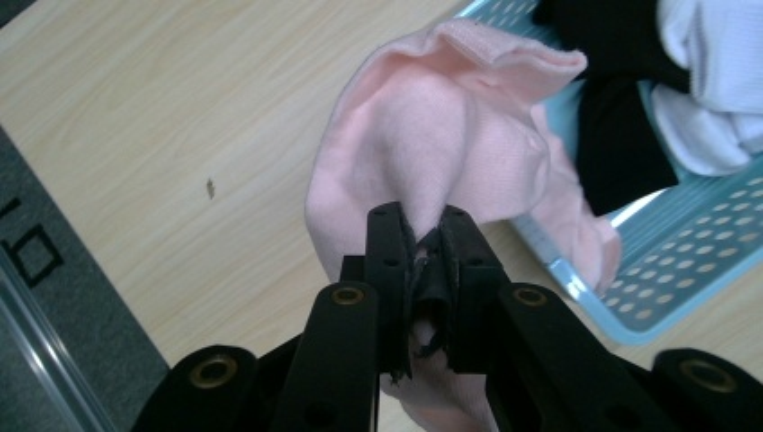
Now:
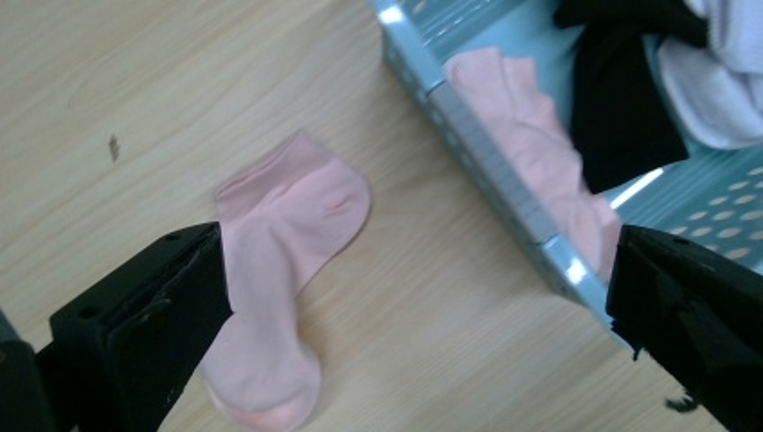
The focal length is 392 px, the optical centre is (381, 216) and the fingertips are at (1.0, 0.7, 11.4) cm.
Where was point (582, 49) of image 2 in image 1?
[584, 97]
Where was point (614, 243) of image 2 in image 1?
[614, 257]
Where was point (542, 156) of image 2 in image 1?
[551, 189]
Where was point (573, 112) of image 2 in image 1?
[578, 148]
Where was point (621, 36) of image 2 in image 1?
[617, 87]
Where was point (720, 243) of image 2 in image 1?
[697, 259]
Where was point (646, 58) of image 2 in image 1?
[642, 100]
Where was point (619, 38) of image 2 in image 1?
[616, 89]
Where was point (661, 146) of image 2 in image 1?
[653, 175]
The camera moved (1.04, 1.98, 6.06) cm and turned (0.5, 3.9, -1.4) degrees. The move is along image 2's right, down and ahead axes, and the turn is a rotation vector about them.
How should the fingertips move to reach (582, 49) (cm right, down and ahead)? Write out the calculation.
In image 1: (584, 97)
Lens distortion: small
Without the rotation = (584, 97) rotated by (-0.5, -3.9, 1.4) degrees = (553, 109)
Disparity in y = 109 − 49 = 60 px
Pixels from centre = 109 − 216 = -107 px
Depth = (focal length × move down − pixels from centre × move ahead) ÷ disparity = (392 × 1.98 − (-107) × 6.06) ÷ 60 = (776.16 − (-648.42)) ÷ 60 = 1424.58 ÷ 60 = 23.7 cm
Right of the camera = (x − centre x) × depth ÷ focal length = (582 − 381) × 23.7 ÷ 392 = 12.2 cm
Down from the camera = (y − centre y) × depth ÷ focal length = (49 − 216) × 23.7 ÷ 392 = -10.1 cm
Offset = (right, down, depth) − fingertips = (12.2, -10.1, 23.7) − (1.0, 0.7, 11.4) = (11.2, -10.8, 12.3) cm
Between the fingers? no
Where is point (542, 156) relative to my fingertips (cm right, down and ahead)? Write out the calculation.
In image 1: (551, 189)
Lens distortion: small
Without the rotation = (551, 189) rotated by (-0.5, -3.9, 1.4) degrees = (521, 197)
Disparity in y = 197 − 156 = 41 px
Pixels from centre = 197 − 216 = -19 px
Depth = (focal length × move down − pixels from centre × move ahead) ÷ disparity = (392 × 1.98 − (-19) × 6.06) ÷ 41 = (776.16 − (-115.14)) ÷ 41 = 891.3 ÷ 41 = 21.7 cm
Right of the camera = (x − centre x) × depth ÷ focal length = (542 − 381) × 21.7 ÷ 392 = 8.9 cm
Down from the camera = (y − centre y) × depth ÷ focal length = (156 − 216) × 21.7 ÷ 392 = -3.3 cm
Offset = (right, down, depth) − fingertips = (8.9, -3.3, 21.7) − (1.0, 0.7, 11.4) = (7.9, -4.0, 10.3) cm
Between the fingers? no
